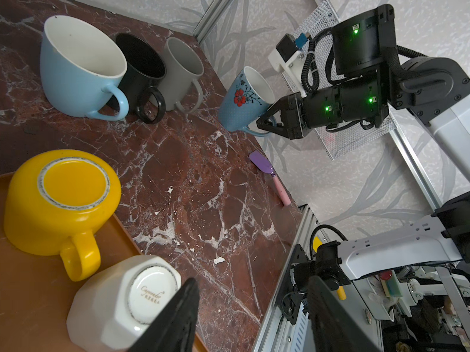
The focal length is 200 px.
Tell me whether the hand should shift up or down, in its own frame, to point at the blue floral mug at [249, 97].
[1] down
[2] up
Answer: 2
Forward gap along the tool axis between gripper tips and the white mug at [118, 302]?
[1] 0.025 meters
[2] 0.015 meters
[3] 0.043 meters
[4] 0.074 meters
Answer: 3
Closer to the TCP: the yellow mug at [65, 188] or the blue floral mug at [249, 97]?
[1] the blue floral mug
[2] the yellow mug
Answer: 2
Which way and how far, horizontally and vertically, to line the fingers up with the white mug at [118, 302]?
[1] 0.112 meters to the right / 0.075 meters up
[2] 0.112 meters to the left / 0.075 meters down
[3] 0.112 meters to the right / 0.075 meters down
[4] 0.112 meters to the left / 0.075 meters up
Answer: 2
